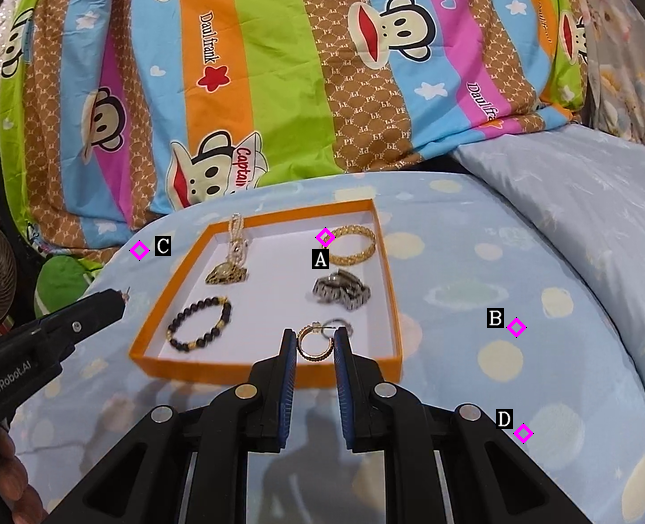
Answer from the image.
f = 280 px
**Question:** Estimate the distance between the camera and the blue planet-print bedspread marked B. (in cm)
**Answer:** 16.6 cm

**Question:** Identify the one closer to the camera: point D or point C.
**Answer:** Point D

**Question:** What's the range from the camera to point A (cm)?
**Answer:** 29.3 cm

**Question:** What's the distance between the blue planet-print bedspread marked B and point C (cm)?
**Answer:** 50.3 cm

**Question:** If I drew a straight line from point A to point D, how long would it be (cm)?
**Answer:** 25.3 cm

